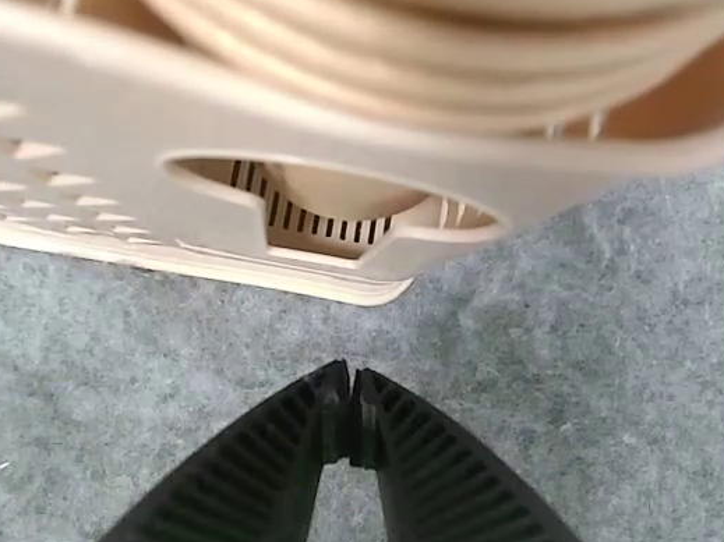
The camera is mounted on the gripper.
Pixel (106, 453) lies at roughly 19.2 cm from the camera.
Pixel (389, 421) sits 11.1 cm from the camera.
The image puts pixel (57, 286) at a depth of 19.7 cm.
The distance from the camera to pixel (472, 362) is 21.1 cm.
